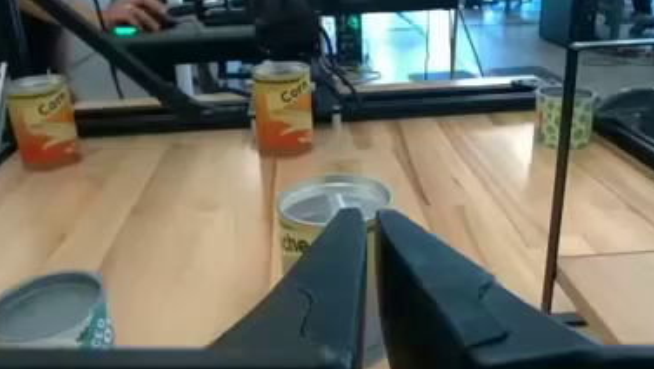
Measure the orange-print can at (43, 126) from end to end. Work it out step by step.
True size ≈ 10.3 cm
Edges: (34, 77), (52, 168)
Apparent size = sqrt((52 - 34)^2 + (168 - 77)^2) = 93 px
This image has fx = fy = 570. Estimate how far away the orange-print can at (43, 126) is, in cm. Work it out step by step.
Depth = focal length * true size / apparent size = 570 * 10.3 / 93 = 63.1 cm
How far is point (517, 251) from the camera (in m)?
0.45
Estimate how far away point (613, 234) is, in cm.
46.7
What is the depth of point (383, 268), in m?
0.10
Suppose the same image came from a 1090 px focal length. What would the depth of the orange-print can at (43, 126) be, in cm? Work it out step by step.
Depth = focal length * true size / apparent size = 1090 * 10.3 / 93 = 120.7 cm
